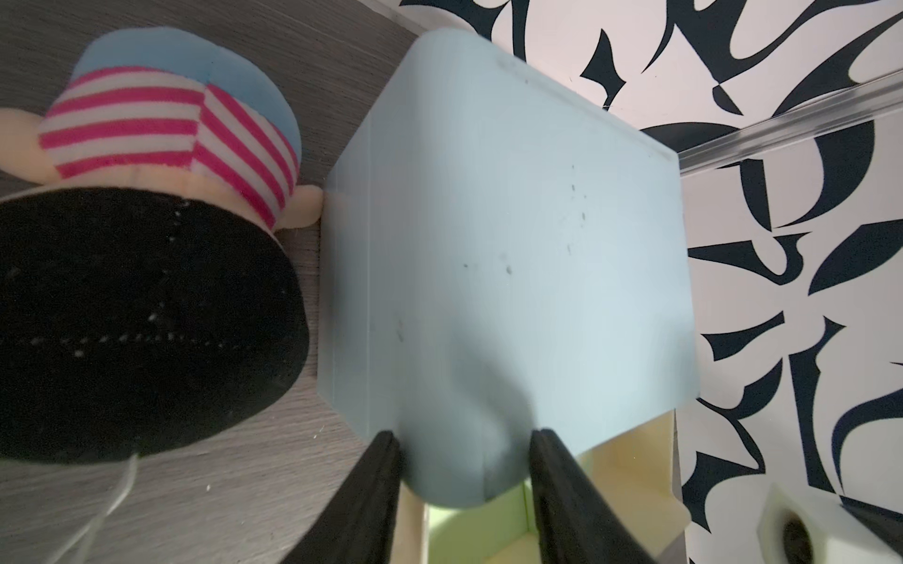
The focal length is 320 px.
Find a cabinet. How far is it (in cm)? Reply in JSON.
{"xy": [487, 245], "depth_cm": 9.3}
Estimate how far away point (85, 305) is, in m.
0.089
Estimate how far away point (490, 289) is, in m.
0.091
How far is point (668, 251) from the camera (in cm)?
17.2
